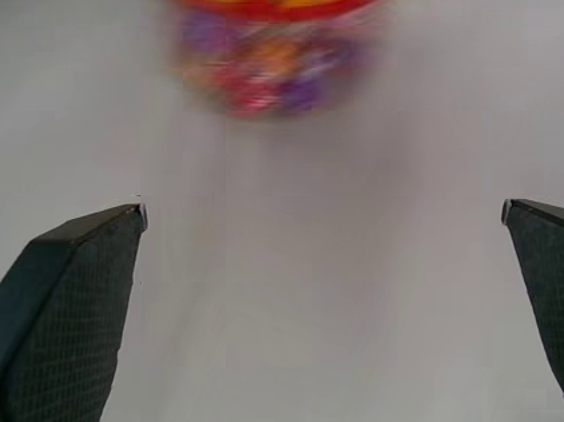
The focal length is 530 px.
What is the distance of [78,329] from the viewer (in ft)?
0.243

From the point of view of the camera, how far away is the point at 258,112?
296mm

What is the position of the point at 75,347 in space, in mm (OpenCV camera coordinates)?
(-28, 18, 73)

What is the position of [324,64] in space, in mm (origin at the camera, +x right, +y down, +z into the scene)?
(22, -76, 269)

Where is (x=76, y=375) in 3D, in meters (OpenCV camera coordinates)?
(-0.028, 0.022, 0.074)

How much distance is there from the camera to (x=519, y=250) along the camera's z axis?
3.85 inches

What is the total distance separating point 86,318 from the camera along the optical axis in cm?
7.7

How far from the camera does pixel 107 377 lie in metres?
0.085

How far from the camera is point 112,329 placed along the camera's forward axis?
0.285 feet

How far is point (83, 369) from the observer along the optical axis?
7.5 cm

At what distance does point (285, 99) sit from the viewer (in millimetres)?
283

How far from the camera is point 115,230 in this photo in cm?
9.0
